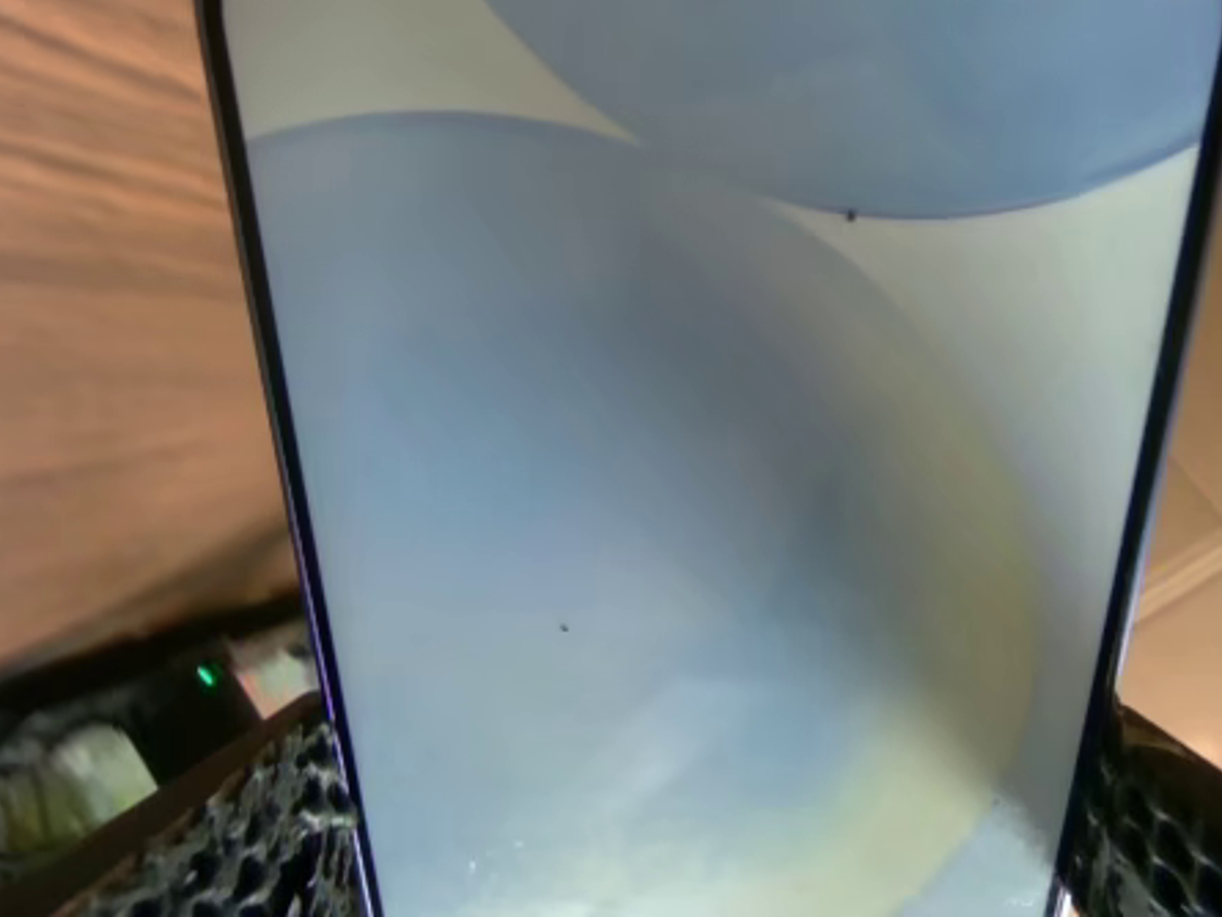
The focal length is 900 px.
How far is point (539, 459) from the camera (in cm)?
7.5
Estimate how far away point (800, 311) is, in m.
0.069
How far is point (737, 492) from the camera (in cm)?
7.5
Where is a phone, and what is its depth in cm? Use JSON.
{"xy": [723, 204], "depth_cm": 6.7}
